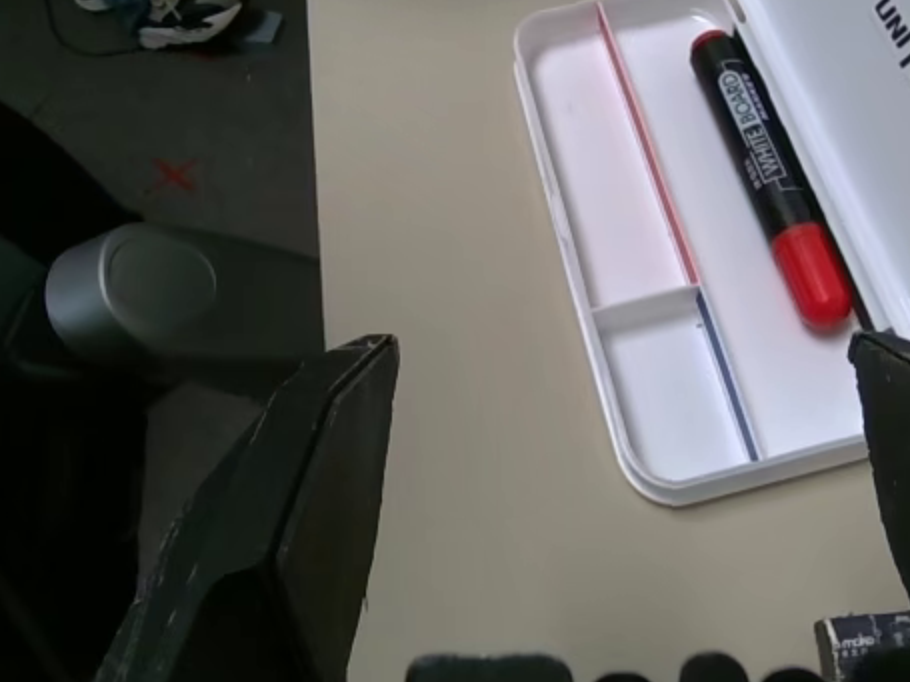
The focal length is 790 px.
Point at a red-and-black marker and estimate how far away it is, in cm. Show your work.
Position in the image: (805, 253)
Edge pixels: (747, 190), (799, 168)
Size in the image = √((799 - 747)² + (190 - 168)²) = 56 px
True size ≈ 1.9 cm
Distance = focal length · true size / size in the image = 790 · 1.9 / 56 = 26.8 cm
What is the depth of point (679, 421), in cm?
24.3
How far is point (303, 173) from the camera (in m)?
1.237
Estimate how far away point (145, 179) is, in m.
1.249
